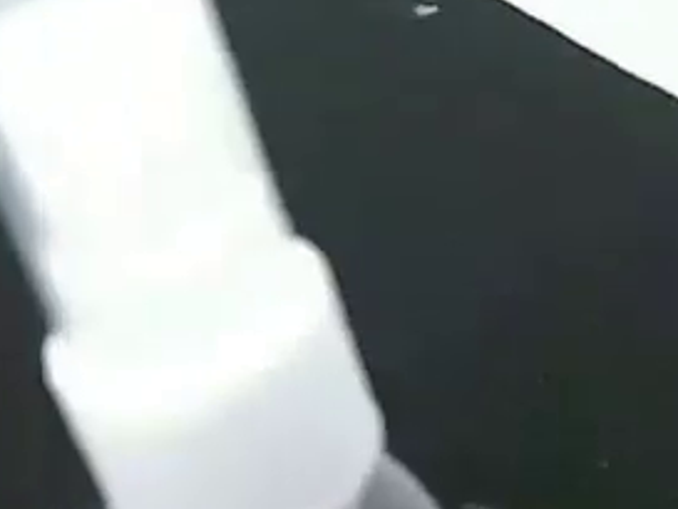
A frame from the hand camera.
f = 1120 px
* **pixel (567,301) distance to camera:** 26 cm
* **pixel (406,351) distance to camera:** 24 cm
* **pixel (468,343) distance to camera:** 25 cm
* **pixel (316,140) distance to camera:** 29 cm
